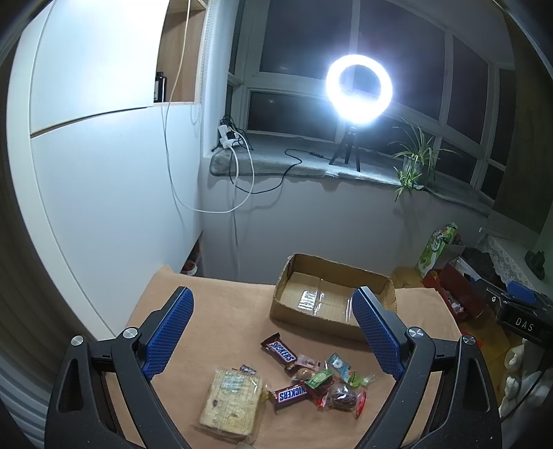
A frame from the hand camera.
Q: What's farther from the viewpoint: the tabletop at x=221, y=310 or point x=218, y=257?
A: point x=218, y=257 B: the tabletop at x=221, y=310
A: A
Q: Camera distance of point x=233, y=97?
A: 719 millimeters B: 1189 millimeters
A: B
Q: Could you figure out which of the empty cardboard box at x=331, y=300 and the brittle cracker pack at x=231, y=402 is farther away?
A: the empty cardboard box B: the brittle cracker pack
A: A
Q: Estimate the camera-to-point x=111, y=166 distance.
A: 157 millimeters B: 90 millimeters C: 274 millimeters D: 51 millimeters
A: C
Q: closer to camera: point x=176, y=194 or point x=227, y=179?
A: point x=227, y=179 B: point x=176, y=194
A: B
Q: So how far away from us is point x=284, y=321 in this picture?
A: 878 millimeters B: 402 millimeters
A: B
